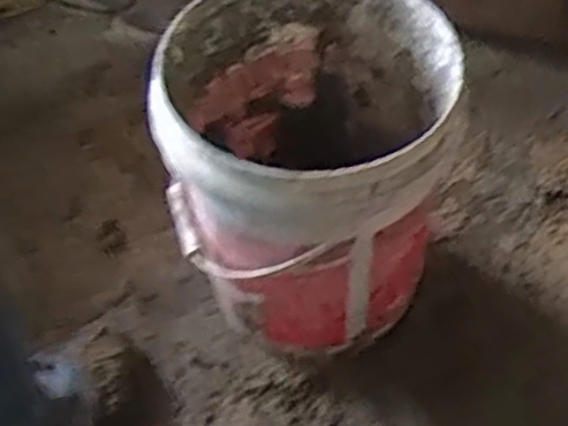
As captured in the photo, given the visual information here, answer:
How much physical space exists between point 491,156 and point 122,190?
0.515 m

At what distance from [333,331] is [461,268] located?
9.04 inches

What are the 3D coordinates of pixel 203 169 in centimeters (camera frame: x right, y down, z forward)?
(-6.8, -3.7, 72.3)

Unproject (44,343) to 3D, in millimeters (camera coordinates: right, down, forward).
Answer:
(-262, 145, 946)

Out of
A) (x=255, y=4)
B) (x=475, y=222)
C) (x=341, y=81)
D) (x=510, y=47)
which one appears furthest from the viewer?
(x=510, y=47)

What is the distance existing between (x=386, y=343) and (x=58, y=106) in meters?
0.705

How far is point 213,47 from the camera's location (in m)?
0.887

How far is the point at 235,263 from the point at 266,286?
39mm

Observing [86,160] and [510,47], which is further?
[510,47]

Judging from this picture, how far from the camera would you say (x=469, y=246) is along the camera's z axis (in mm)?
1062

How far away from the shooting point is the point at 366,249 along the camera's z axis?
0.798 meters

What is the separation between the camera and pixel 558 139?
45.89 inches

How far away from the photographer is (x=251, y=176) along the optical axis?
69.2cm

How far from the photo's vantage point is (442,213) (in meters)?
1.091

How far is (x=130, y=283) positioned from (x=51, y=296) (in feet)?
0.302

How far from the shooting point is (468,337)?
0.986 metres

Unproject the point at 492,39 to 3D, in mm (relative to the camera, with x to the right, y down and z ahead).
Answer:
(323, -269, 1256)

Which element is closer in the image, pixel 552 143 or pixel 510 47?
pixel 552 143

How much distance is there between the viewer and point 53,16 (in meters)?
1.346

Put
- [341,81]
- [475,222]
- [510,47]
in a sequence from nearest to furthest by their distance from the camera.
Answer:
[341,81] < [475,222] < [510,47]

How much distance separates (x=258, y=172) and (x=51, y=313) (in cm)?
41.3

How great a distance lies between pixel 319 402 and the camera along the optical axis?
939mm

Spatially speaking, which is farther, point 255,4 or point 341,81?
point 341,81
